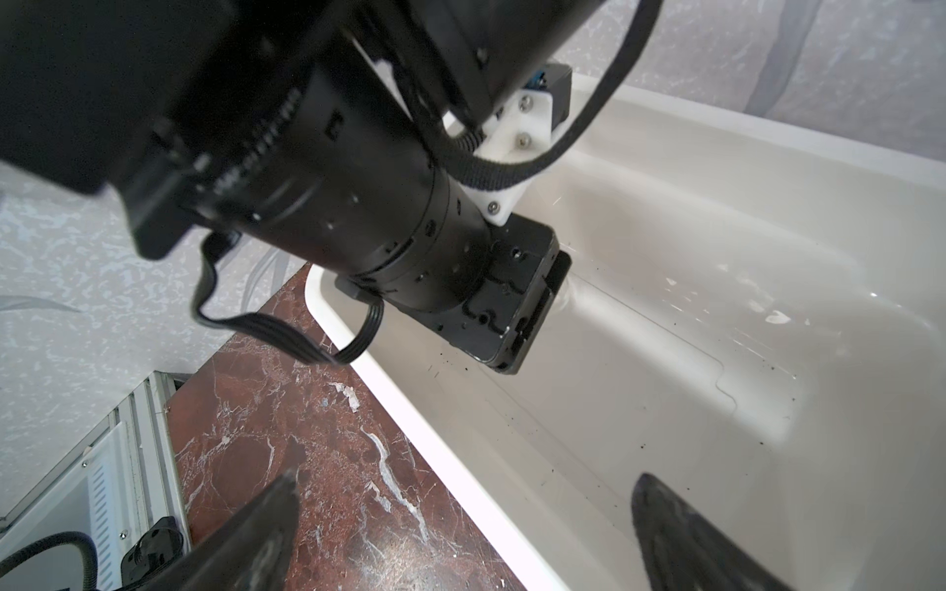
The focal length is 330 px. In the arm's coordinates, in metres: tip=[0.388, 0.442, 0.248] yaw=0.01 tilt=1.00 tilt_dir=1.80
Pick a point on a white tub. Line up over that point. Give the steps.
White tub: at (737, 358)
Spot straight below the gripper: (545, 488)
Error right in the picture ≈ 0.171 m
Error up in the picture ≈ 0.088 m
Picture right, in the arm's axes = (cos(yaw), sin(yaw)) = (cos(0.01), sin(0.01)) = (1.000, 0.010)
Picture up, in the arm's axes = (-sin(yaw), cos(yaw)) = (-0.010, 1.000)
Move = error right × picture right + error up × picture up = 0.171 × (1.000, 0.010) + 0.088 × (-0.010, 1.000) = (0.170, 0.090) m
Target = tip + move = (0.388, 0.442) + (0.170, 0.090) = (0.558, 0.532) m
Distance to move = √(0.170² + 0.090²) = 0.192 m
Already lined up (within 0.02 m)? 0.192 ≥ 0.02, so no
